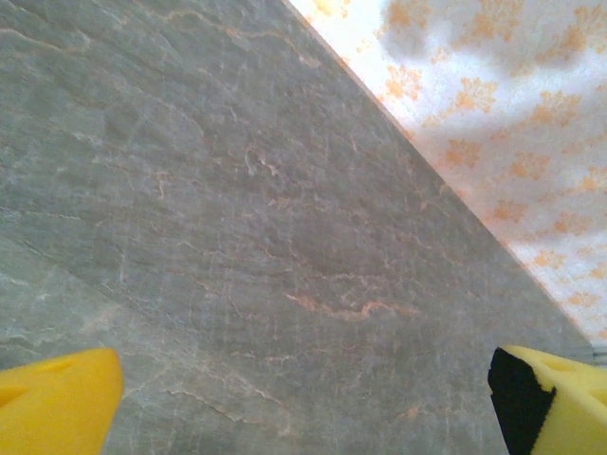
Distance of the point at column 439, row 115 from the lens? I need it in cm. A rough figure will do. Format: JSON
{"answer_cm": 51}
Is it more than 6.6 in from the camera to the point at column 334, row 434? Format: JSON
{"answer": true}
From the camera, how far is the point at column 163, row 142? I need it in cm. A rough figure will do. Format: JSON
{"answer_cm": 28}
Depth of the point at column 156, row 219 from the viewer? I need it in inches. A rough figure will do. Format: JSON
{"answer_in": 10}
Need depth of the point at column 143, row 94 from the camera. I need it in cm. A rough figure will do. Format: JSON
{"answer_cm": 29}
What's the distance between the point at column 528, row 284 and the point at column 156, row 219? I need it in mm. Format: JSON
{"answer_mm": 656}
